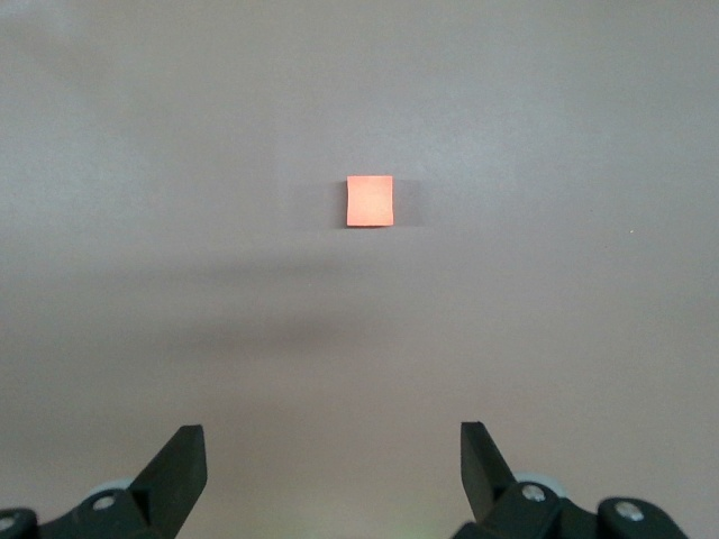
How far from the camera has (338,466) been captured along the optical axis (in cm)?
67.8

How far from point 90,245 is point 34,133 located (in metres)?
0.17

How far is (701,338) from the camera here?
2.073 ft

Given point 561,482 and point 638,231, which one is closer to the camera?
point 638,231

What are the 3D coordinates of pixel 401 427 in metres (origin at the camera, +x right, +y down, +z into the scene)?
(0.060, 0.239, 0.665)

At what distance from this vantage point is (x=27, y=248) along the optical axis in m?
0.63

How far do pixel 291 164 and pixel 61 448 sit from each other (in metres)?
0.58

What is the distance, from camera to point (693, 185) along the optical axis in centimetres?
59.6

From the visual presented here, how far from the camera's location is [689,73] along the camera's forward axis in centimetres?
57.2

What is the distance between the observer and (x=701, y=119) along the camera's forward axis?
1.907 ft

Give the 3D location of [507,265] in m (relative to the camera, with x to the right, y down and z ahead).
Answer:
(0.207, -0.008, 0.621)

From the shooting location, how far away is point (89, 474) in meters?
0.69

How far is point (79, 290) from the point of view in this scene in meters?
0.64

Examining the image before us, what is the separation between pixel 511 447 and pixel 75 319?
69.0cm

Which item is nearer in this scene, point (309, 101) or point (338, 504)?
point (309, 101)

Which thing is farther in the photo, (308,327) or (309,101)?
(308,327)

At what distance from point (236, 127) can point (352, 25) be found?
0.676 ft

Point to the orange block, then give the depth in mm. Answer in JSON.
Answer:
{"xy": [370, 201], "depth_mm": 571}
